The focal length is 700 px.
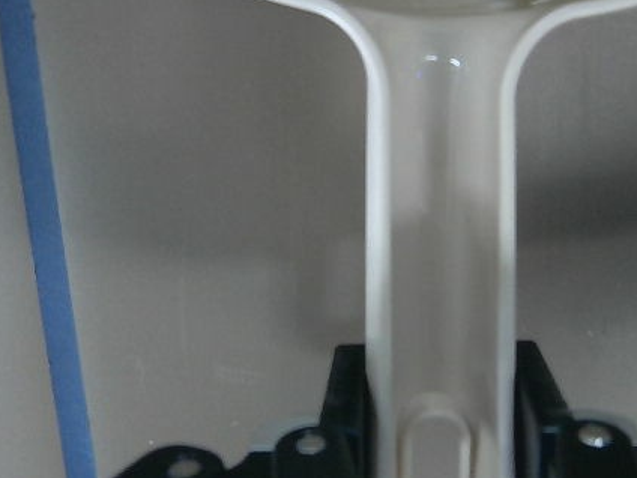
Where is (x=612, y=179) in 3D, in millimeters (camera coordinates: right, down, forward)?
(93, -19, 215)

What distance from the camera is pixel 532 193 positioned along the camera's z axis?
0.217 m

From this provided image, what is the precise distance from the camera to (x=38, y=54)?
0.695 ft

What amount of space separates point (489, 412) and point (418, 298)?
0.029 metres

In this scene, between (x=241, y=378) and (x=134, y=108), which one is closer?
(x=134, y=108)

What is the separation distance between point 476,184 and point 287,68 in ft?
0.269

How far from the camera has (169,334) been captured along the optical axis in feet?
0.764

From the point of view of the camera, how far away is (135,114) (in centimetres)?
21.5

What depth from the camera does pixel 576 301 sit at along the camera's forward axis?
0.739 feet

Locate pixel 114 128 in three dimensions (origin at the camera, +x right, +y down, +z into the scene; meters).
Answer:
(-0.061, -0.033, 0.217)

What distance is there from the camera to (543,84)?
0.208 m

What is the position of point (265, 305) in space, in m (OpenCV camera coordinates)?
(-0.017, 0.021, 0.229)

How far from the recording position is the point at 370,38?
14.9 centimetres

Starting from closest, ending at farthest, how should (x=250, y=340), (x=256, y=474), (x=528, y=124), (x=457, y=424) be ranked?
(x=256, y=474), (x=457, y=424), (x=528, y=124), (x=250, y=340)

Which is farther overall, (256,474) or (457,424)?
(457,424)

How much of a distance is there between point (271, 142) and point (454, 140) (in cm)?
7.5

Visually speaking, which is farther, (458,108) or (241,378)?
(241,378)

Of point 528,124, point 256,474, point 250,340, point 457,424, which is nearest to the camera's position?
point 256,474

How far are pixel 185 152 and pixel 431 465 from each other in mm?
118

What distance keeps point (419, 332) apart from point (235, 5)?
112 millimetres

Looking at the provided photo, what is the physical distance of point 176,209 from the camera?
22.2cm

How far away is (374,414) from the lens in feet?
0.485
